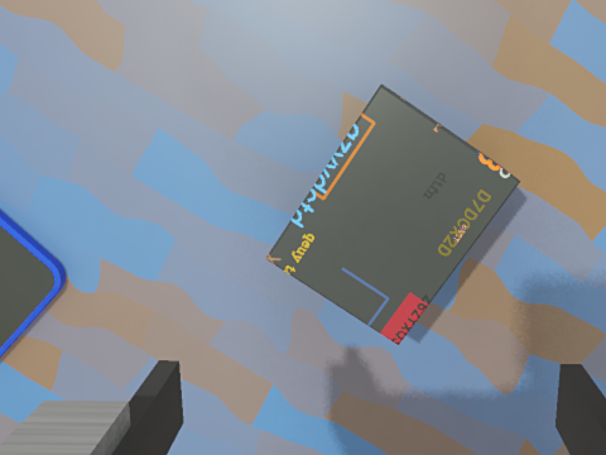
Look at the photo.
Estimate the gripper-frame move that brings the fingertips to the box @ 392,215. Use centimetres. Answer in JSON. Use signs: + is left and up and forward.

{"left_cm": -1, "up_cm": 1, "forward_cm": 11}

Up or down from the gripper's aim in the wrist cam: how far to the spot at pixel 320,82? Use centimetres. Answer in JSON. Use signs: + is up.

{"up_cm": 6}

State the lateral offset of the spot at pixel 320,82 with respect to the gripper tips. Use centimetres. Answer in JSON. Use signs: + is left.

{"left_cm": 2}

